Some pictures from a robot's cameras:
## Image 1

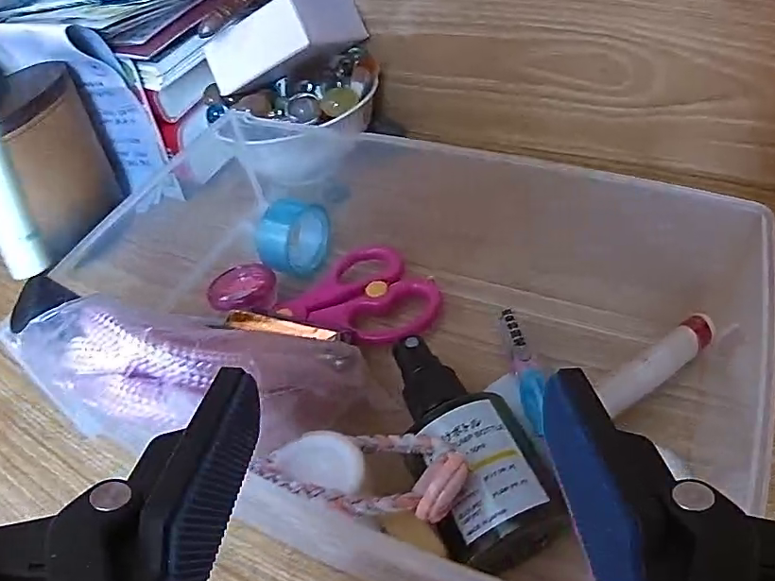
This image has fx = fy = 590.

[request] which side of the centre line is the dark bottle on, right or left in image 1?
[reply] Right.
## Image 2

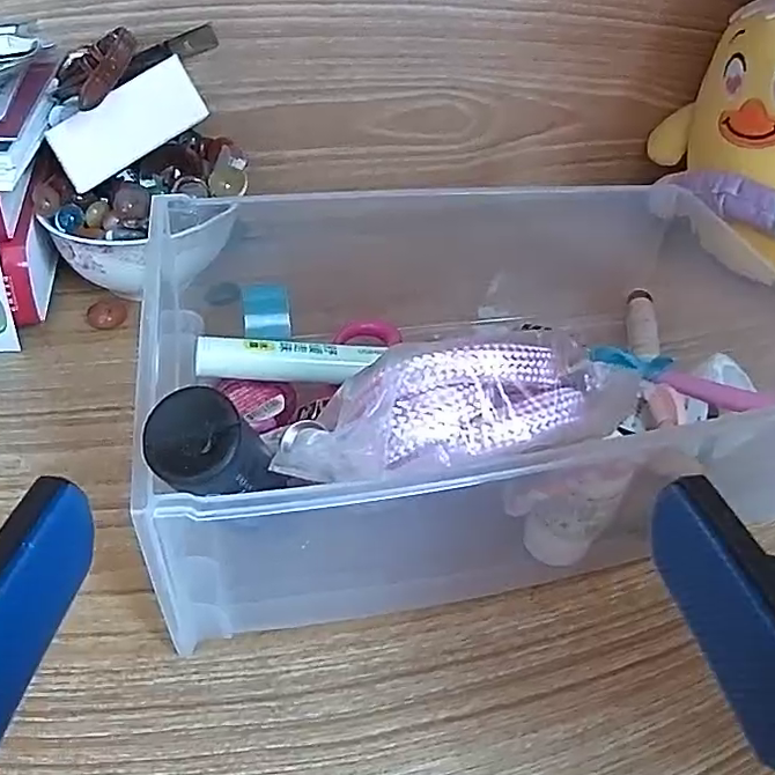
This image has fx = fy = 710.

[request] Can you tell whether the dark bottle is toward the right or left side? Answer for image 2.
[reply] Left.
